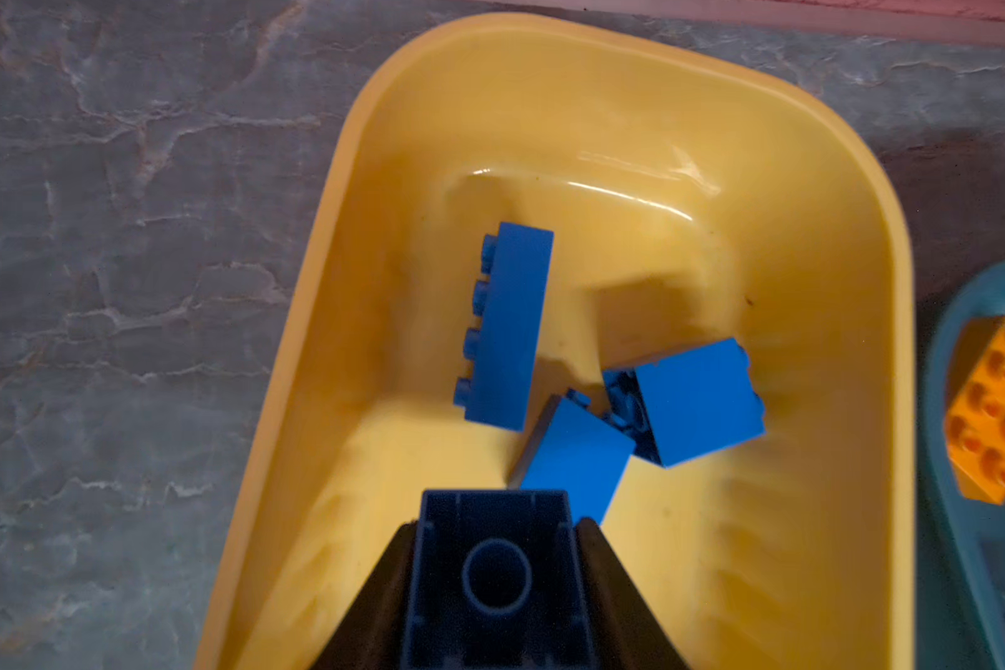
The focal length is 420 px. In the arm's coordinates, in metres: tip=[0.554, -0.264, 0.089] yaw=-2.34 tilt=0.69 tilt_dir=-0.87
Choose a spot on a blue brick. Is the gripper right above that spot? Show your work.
Blue brick: at (515, 252)
Going straight down, the gripper lands at: (493, 547)
Gap right in the image ≈ 0.011 m
Gap up in the image ≈ 0.076 m
Image right, in the arm's axes = (cos(yaw), sin(yaw)) = (cos(-2.34), sin(-2.34)) = (-0.696, -0.718)
Image up, in the arm's axes = (-sin(yaw), cos(yaw)) = (0.718, -0.696)
Move = gap right · image right + gap up · image up = 0.011 · (-0.696, -0.718) + 0.076 · (0.718, -0.696) = (0.047, -0.061) m
Target = tip + move = (0.554, -0.264) + (0.047, -0.061) = (0.601, -0.325) m
Length of the move = √(0.047² + (-0.061)²) = 0.077 m
Lined up (within 0.02 m)? 0.077 ≥ 0.02, so no
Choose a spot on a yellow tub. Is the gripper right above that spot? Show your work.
Yellow tub: at (711, 195)
Going straight down, the gripper lands at: (493, 547)
Gap right in the image ≈ 0.092 m
Gap up in the image ≈ 0.105 m
Image right, in the arm's axes = (cos(yaw), sin(yaw)) = (cos(-2.34), sin(-2.34)) = (-0.696, -0.718)
Image up, in the arm's axes = (-sin(yaw), cos(yaw)) = (0.718, -0.696)
Move = gap right · image right + gap up · image up = 0.092 · (-0.696, -0.718) + 0.105 · (0.718, -0.696) = (0.011, -0.139) m
Target = tip + move = (0.554, -0.264) + (0.011, -0.139) = (0.565, -0.403) m
Length of the move = √(0.011² + (-0.139)²) = 0.139 m
Lined up (within 0.02 m)? 0.139 ≥ 0.02, so no
